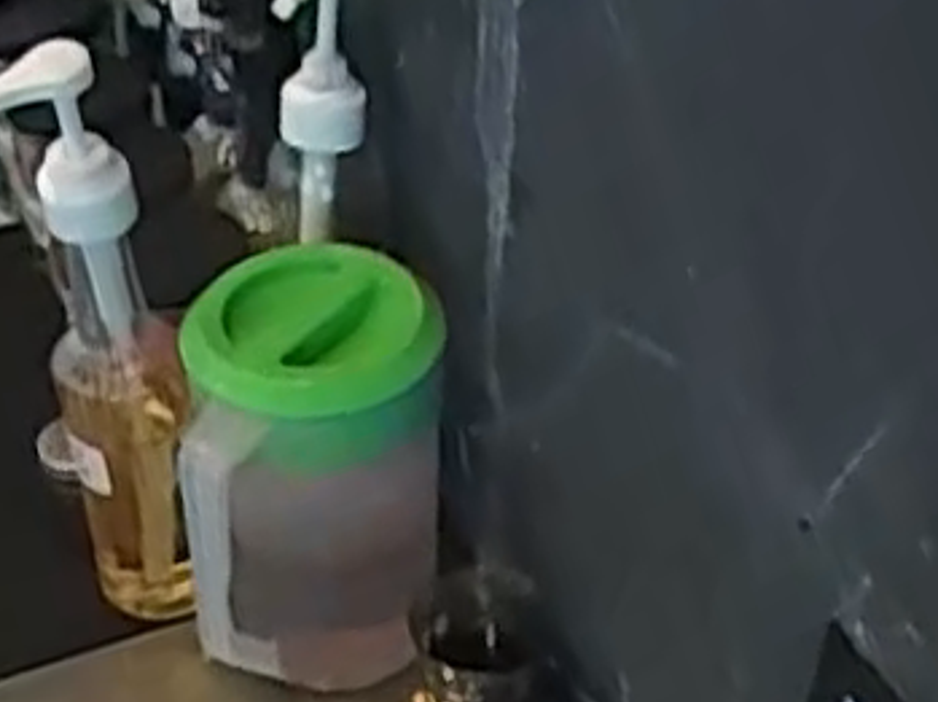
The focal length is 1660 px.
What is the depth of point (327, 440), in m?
0.817
